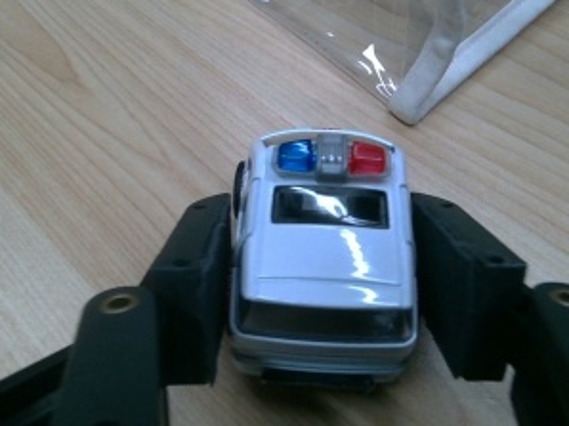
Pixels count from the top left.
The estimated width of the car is 32 millimetres.
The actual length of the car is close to 51 millimetres.
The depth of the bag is 160 millimetres.
